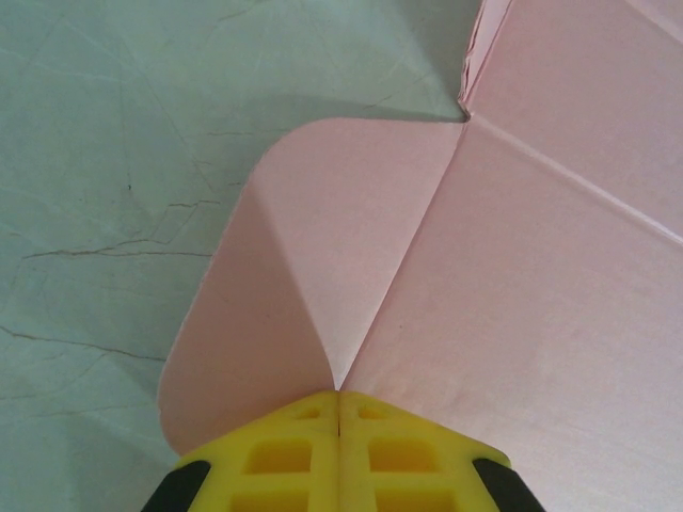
> How far off is the sheet at x=480, y=266 from point x=388, y=291? Answer in a sentence.
The estimated distance from the sheet at x=480, y=266 to point x=388, y=291 is 23 millimetres.
> What distance separates the sheet at x=480, y=266 from the camera? Answer in a sentence.
The sheet at x=480, y=266 lies at roughly 96 millimetres from the camera.
> How far away does point x=206, y=94 sit from the point where this was shot? Answer in a sentence.
The photo places point x=206, y=94 at a depth of 80 millimetres.
> farther from camera: point x=130, y=373 than point x=620, y=441?
no
> How far does the camera sit from point x=576, y=99? Answer in a sentence.
From the viewpoint of this photo, point x=576, y=99 is 95 millimetres away.
